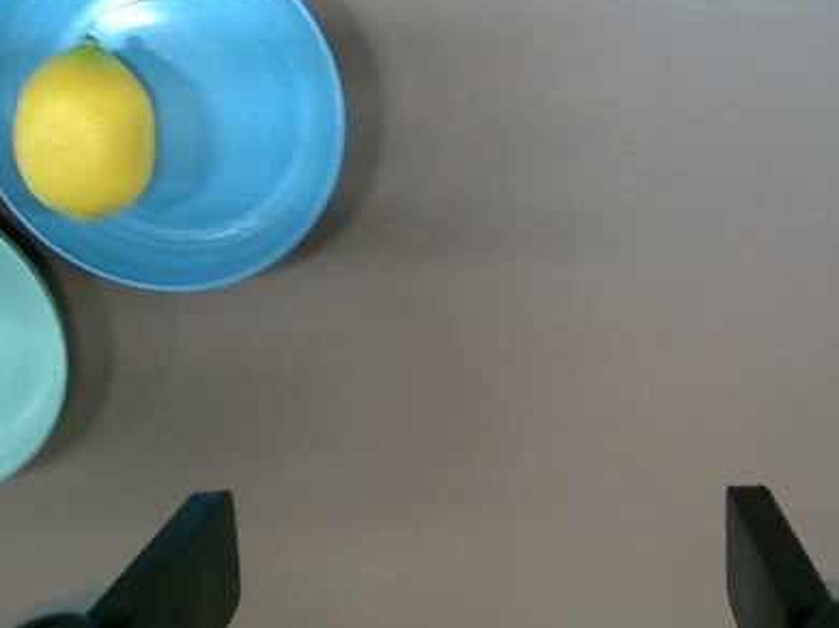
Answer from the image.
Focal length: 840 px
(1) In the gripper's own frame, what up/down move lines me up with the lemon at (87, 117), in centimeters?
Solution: You'd move 7.0 cm up.
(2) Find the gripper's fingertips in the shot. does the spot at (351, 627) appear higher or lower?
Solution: In the shot, the spot at (351, 627) appears lower than the gripper's fingertips.
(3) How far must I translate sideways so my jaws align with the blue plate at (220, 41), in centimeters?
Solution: From here, 15.3 cm left.
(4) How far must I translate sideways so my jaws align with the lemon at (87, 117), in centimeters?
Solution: From here, 20.2 cm left.
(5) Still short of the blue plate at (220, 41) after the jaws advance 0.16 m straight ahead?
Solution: Yes
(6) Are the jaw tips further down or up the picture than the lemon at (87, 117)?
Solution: The jaw tips are further down in the picture.
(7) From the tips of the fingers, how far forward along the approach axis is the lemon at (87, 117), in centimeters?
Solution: 24.2 cm in the pointing direction.
